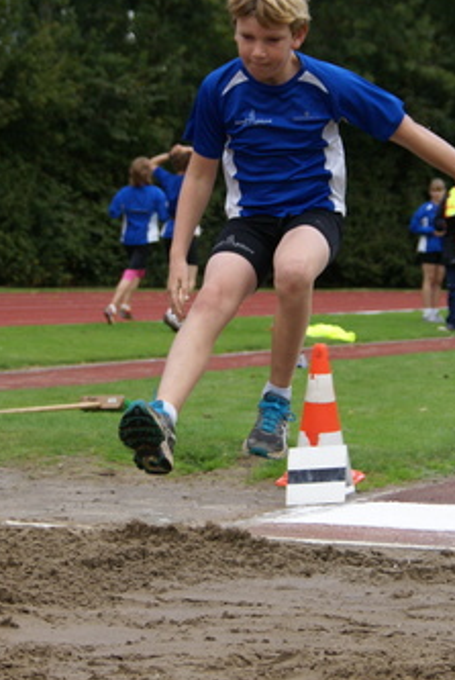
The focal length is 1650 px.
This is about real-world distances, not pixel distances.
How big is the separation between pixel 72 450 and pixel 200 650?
476cm

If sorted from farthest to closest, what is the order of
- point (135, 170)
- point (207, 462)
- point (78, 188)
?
point (78, 188)
point (135, 170)
point (207, 462)

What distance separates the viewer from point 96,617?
16.2ft

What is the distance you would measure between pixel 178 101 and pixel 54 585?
105 ft

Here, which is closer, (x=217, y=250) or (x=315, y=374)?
(x=217, y=250)

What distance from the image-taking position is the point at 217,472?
866 cm

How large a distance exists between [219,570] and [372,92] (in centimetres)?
181

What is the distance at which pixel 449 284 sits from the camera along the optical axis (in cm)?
1960

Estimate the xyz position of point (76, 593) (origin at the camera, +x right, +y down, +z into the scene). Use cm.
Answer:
(-48, 80, 525)

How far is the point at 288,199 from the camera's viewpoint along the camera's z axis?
612 centimetres

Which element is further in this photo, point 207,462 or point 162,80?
point 162,80

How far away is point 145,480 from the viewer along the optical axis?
8.40 metres

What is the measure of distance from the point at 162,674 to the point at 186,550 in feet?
6.00

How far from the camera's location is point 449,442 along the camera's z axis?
938cm

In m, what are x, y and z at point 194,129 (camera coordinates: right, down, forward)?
(-0.12, -0.79, 6.15)

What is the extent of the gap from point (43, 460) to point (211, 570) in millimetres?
3350

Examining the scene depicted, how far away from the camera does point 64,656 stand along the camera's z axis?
14.3ft

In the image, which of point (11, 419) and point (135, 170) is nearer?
point (11, 419)

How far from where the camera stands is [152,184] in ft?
64.1

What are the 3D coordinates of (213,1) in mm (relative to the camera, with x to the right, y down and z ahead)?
(-308, -7304, 35357)

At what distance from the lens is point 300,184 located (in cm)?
613

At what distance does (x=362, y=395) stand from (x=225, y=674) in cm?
790

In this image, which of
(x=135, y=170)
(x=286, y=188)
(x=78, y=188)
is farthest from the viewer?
(x=78, y=188)
